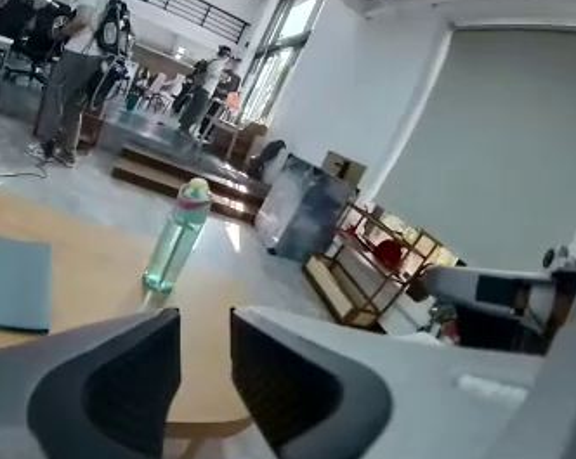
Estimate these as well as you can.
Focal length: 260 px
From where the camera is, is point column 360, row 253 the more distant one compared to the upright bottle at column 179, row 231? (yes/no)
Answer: Yes
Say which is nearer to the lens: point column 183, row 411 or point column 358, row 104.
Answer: Point column 183, row 411
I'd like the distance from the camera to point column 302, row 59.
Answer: 11.4 ft
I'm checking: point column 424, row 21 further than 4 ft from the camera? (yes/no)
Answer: Yes
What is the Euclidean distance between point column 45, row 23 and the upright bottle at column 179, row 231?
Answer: 11.5 ft
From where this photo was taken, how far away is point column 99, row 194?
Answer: 4.8 ft
